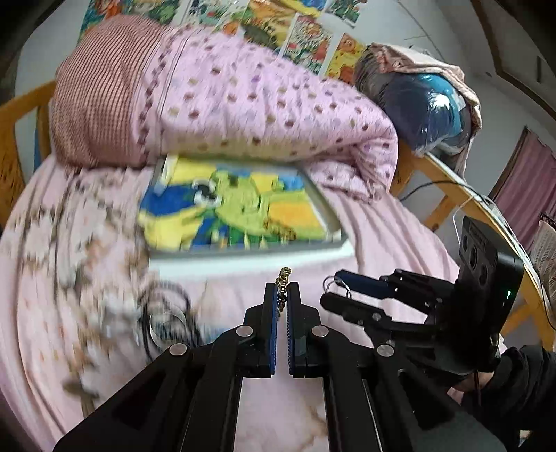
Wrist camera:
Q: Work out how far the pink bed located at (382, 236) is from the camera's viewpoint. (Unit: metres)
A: About 0.474 m
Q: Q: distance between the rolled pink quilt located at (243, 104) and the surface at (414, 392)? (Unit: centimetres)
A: About 44.1 cm
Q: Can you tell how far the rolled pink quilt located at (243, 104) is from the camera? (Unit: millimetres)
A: About 350 mm
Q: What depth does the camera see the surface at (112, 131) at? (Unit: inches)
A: About 10.7 in
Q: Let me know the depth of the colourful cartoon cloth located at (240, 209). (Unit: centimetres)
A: About 39.6 cm
